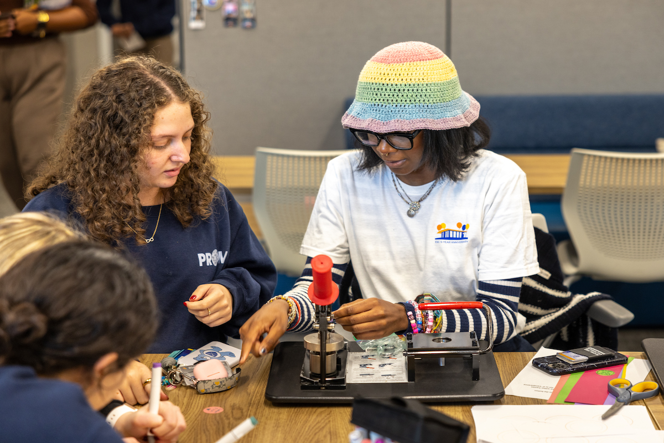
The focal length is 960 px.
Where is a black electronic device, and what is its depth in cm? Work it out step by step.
Position in the image: (581, 360)
Edge pixels: (533, 365), (626, 355)
Size in pixels = √((626 - 533)² + (365 - 355)²) = 94 px
Physical size ≈ 18.6 cm
Distance from the camera = focal length × physical size / size in pixels = 960 × 18.6 / 94 = 190.0 cm
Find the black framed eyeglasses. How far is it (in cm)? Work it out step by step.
Position in the image: (388, 137)
Edge pixels: (352, 134), (412, 140)
Size in pixels = √((412 - 352)² + (140 - 134)²) = 60 px
Physical size ≈ 13.4 cm
Distance from the camera = focal length × physical size / size in pixels = 960 × 13.4 / 60 = 214.4 cm
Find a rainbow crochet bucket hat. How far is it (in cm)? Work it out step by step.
Position in the image: (410, 92)
Edge pixels: (356, 93), (470, 95)
Size in pixels = √((470 - 356)² + (95 - 93)²) = 114 px
Physical size ≈ 24.9 cm
Distance from the camera = focal length × physical size / size in pixels = 960 × 24.9 / 114 = 209.7 cm
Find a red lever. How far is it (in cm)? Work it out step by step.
Position in the image: (450, 305)
Edge pixels: (418, 307), (483, 304)
Size in pixels = √((483 - 418)² + (307 - 304)²) = 65 px
Physical size ≈ 12.8 cm
Distance from the camera = focal length × physical size / size in pixels = 960 × 12.8 / 65 = 189.0 cm
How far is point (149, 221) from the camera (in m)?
2.123
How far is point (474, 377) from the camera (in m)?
1.805
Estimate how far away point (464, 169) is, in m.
2.206
